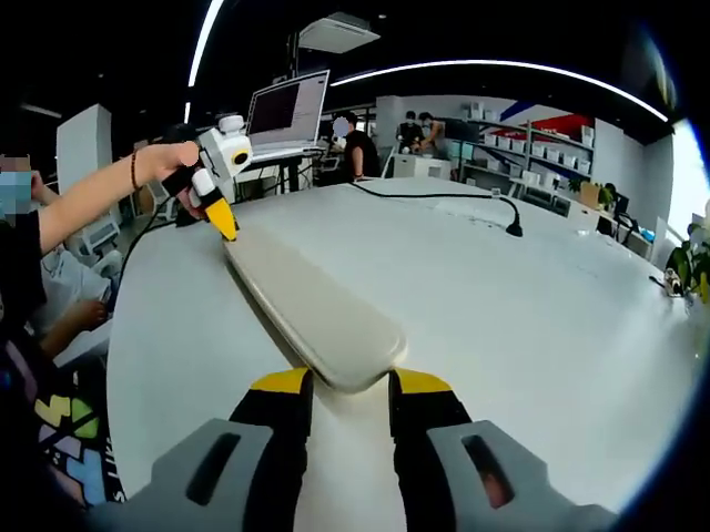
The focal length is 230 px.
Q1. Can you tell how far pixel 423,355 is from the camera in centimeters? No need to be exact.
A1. ~15 cm.

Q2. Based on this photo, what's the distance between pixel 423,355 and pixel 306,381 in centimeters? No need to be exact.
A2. ~9 cm.

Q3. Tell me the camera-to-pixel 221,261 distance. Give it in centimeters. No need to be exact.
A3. ~27 cm.

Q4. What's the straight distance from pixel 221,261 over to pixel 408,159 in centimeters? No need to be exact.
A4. ~328 cm.

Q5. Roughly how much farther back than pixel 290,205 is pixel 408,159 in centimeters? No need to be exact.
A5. ~252 cm.

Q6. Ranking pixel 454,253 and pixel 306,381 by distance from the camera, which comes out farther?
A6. Pixel 454,253.

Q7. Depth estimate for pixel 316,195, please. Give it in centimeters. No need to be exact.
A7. ~58 cm.

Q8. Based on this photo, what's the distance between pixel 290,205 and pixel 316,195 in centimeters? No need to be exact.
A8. ~11 cm.

